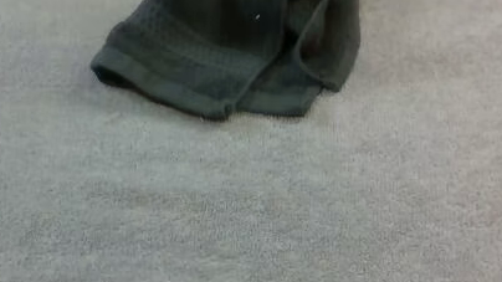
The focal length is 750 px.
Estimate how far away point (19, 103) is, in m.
0.548
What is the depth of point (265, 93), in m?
0.523
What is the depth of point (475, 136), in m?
0.478
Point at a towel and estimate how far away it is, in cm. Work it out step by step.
Position in the image: (251, 29)
Endpoints: (117, 26), (358, 26)
Span in pixels = 358 − 117 = 241 px
Actual span ≈ 17.5 cm
Distance from the camera = focal length × actual span ÷ span in pixels = 750 × 17.5 ÷ 241 = 54.5 cm
